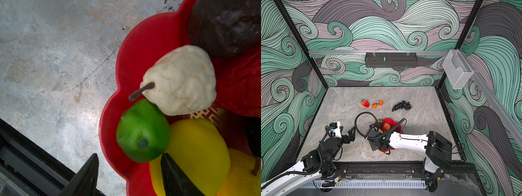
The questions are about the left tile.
[INFO] end effector centering move for the yellow lemon at (197, 149) (centimeters; count right and up as positive): 5.9, 0.7
[INFO] sideways alignment to the green lime at (142, 132) (centimeters; use signs: + is right): 1.1
[INFO] Aim at the green lime at (142, 132) image vertical direction: up
